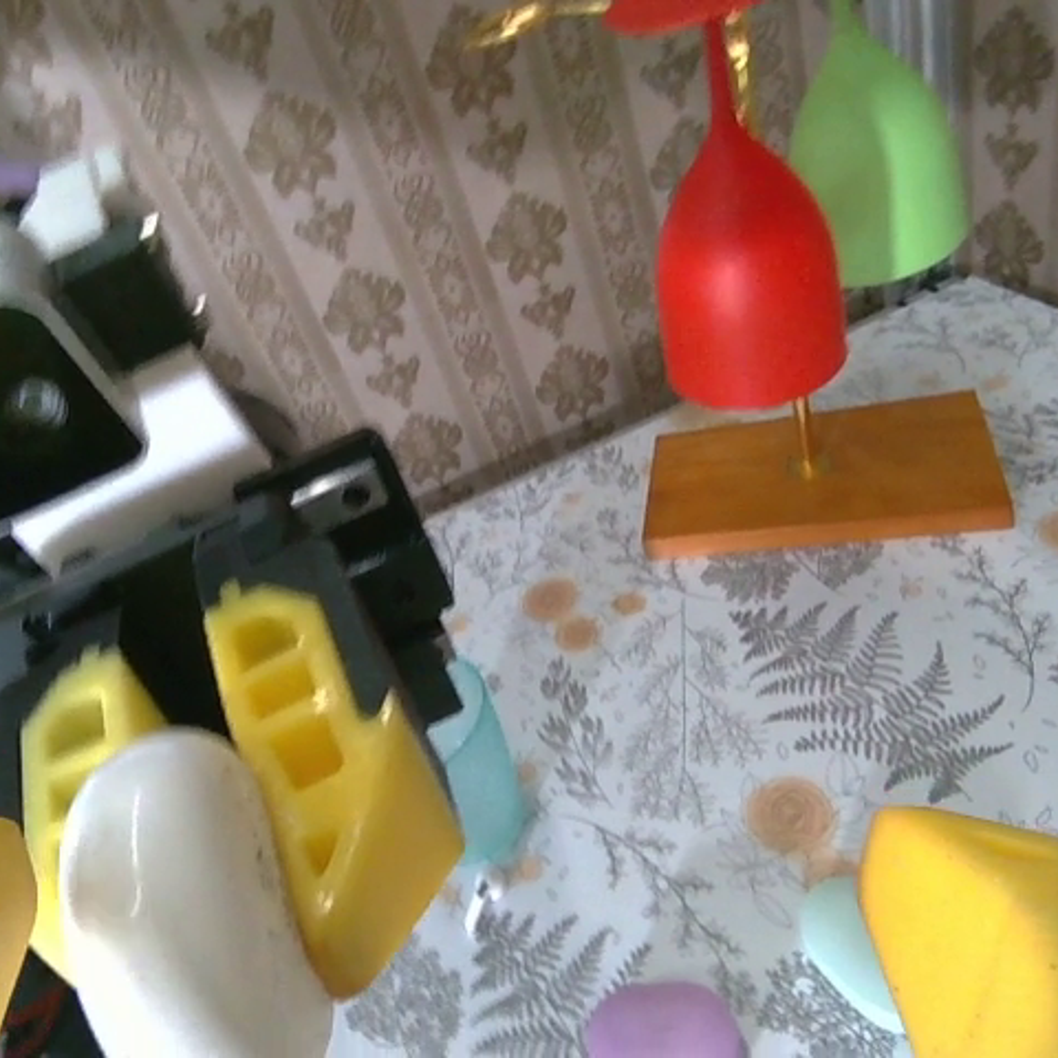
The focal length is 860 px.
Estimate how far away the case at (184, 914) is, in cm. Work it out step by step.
Physical size ≈ 2.6 cm
Endpoints: (68, 955), (283, 880)
Apparent size = √((283 − 68)² + (955 − 880)²) = 228 px
Depth = focal length × physical size ÷ apparent size = 860 × 2.6 ÷ 228 = 9.8 cm
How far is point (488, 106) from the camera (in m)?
0.630
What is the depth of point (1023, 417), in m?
0.554
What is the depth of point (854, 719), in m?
0.437
